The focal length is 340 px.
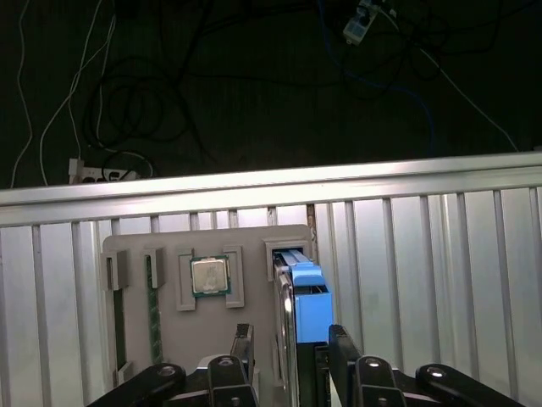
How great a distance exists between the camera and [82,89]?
117.4cm

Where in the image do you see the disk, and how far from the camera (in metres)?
(305,301), 0.183 metres

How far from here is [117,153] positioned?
3.830ft

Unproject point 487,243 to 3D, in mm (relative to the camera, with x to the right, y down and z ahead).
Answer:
(228, 38, 350)

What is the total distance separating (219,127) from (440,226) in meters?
0.948

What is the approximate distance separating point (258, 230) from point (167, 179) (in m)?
0.106

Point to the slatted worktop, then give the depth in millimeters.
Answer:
[423,280], 347 millimeters

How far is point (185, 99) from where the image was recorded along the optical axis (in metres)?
1.172

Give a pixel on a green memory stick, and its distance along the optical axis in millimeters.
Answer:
(154,315), 314 millimeters

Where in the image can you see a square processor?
(209, 276)

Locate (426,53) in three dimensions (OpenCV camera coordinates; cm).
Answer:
(56.2, -55.6, 119.9)

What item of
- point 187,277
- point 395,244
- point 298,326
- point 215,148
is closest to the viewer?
point 298,326

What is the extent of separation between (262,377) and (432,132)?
1.138m

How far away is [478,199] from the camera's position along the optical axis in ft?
1.150

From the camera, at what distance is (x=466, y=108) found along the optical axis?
120.5 cm

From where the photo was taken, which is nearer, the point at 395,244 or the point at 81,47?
the point at 395,244

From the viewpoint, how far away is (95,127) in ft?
3.839

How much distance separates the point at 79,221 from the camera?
339 millimetres

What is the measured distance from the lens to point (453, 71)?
120.3 centimetres

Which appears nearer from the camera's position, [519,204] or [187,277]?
[187,277]

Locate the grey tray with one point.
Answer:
[254,242]

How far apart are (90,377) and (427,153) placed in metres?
1.199
